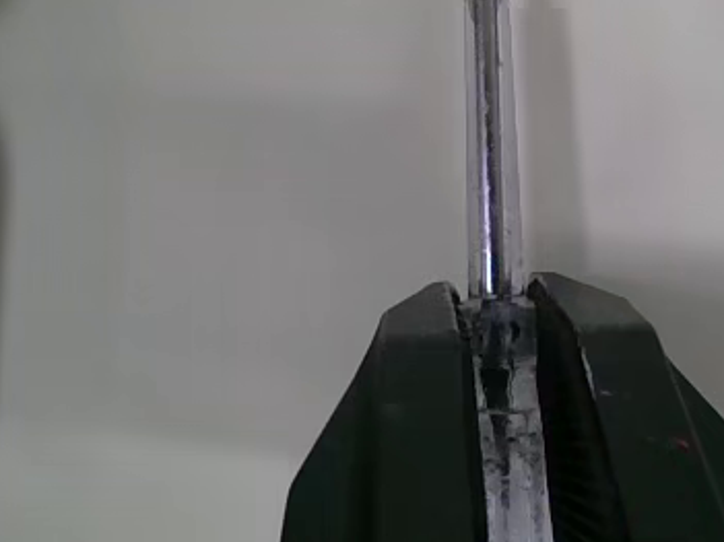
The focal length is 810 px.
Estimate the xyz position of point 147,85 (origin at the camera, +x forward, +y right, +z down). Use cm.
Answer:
(12.0, -3.1, -2.7)

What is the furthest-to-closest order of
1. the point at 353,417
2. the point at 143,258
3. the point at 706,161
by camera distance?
the point at 143,258, the point at 706,161, the point at 353,417

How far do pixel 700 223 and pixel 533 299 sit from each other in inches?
0.96

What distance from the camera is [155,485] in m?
0.12

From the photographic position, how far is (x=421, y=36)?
109 millimetres

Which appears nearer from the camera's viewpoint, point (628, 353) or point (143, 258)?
point (628, 353)

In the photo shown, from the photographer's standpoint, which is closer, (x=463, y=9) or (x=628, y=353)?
(x=628, y=353)

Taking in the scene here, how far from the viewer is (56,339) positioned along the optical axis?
0.416 ft

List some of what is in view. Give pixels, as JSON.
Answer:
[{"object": "clear-handled steel screwdriver", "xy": [483, 56]}]

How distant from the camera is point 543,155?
4.16 inches

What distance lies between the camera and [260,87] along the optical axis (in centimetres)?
11.6

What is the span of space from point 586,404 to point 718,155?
48mm

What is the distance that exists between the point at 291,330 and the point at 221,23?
0.04 meters

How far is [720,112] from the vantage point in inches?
3.93

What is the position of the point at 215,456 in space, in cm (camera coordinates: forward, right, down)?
(12.1, -2.1, 2.7)

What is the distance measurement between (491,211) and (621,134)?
2.0 centimetres

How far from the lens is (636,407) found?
0.07 metres

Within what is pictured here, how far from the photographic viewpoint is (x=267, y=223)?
0.383 feet
